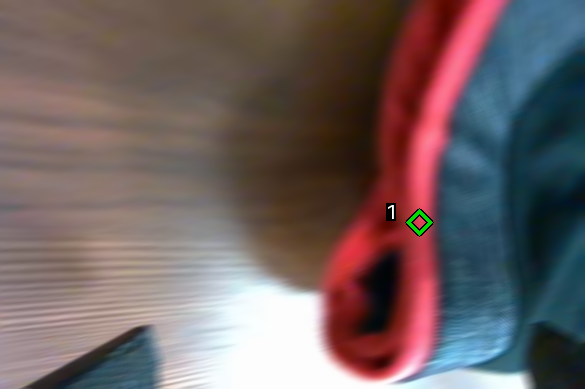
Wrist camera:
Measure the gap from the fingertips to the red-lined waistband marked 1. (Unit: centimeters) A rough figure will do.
Approx. 4 cm
